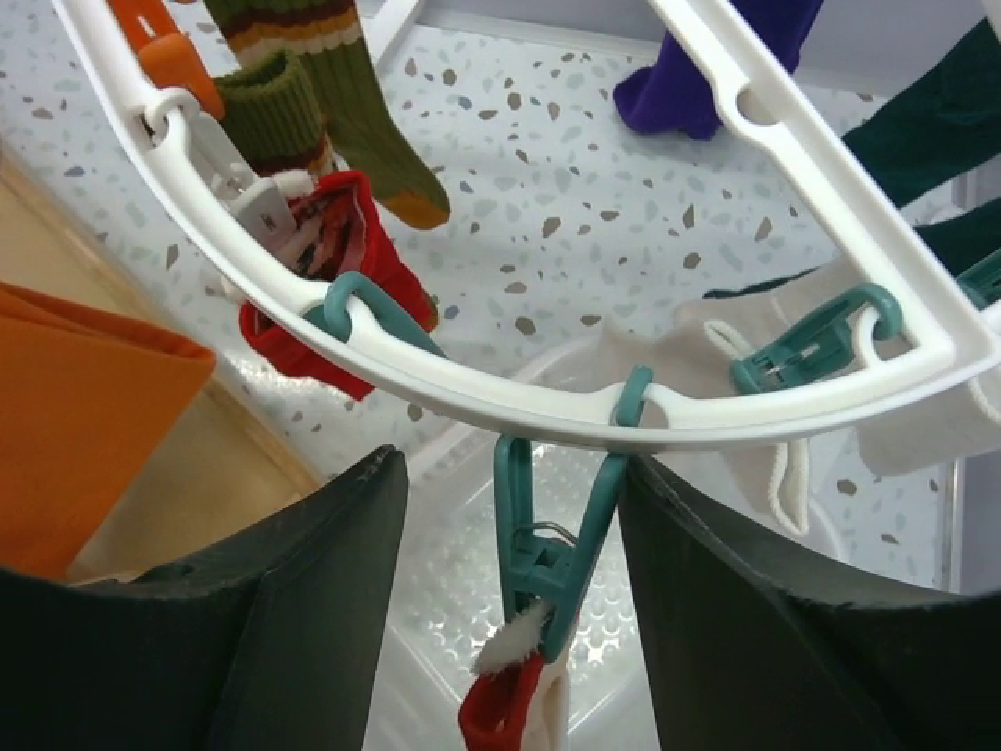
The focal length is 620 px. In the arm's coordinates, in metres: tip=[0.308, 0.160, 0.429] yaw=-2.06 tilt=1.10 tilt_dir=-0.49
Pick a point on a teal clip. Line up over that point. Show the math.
Teal clip: at (548, 548)
Spot straight below the gripper: (507, 459)
Gap right in the image: about 0.009 m
Gap up in the image: about -0.020 m
Image right, in the arm's axes = (cos(yaw), sin(yaw)) = (cos(-2.06), sin(-2.06)) = (-0.470, -0.883)
Image up, in the arm's axes = (-sin(yaw), cos(yaw)) = (0.883, -0.470)
Move = gap right * image right + gap up * image up = 0.009 * (-0.470, -0.883) + (-0.020) * (0.883, -0.470) = (-0.022, 0.001) m
Target = tip + move = (0.308, 0.160) + (-0.022, 0.001) = (0.286, 0.161) m
Length of the move = sqrt((-0.022)^2 + 0.001^2) = 0.022 m
Already lined up (within 0.02 m)? 0.022 >= 0.02, so no
